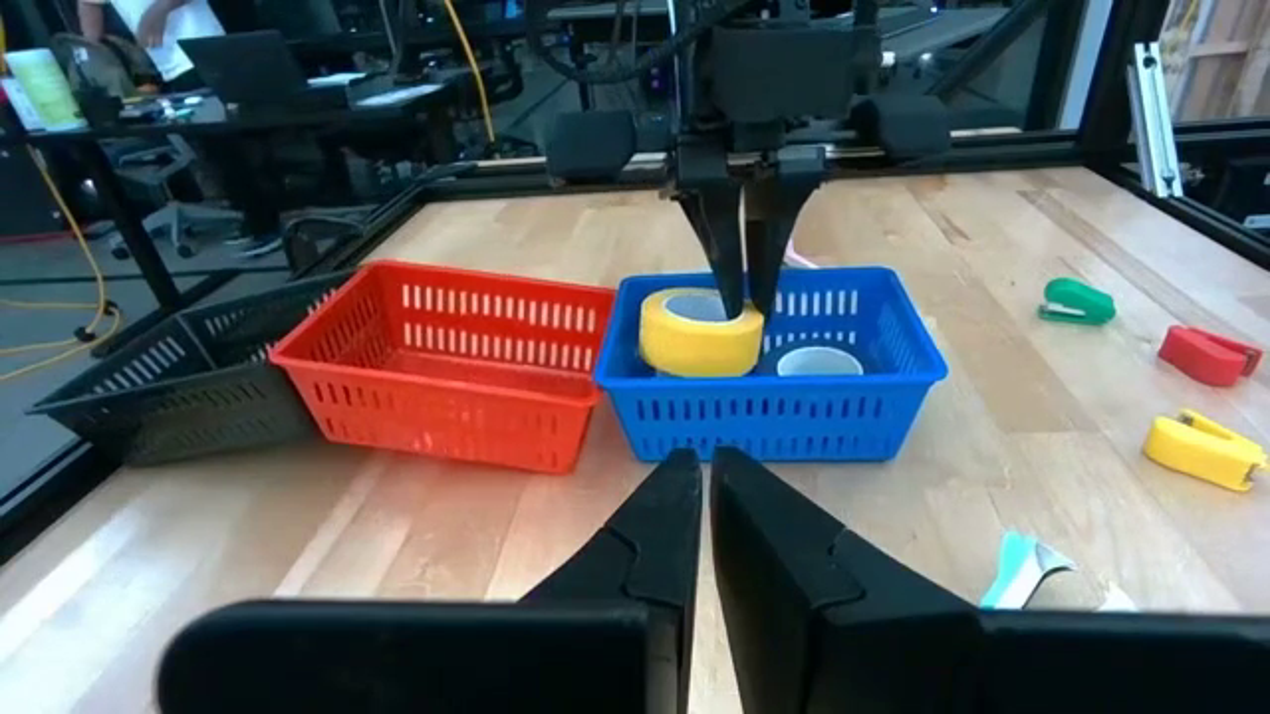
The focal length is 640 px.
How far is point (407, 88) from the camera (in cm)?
215.0
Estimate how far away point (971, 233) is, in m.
0.54
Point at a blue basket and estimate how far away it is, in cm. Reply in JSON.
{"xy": [790, 417], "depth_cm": 29.3}
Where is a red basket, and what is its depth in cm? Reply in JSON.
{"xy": [439, 363], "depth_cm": 40.2}
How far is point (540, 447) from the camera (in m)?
0.31
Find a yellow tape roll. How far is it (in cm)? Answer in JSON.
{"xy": [699, 344], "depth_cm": 32.0}
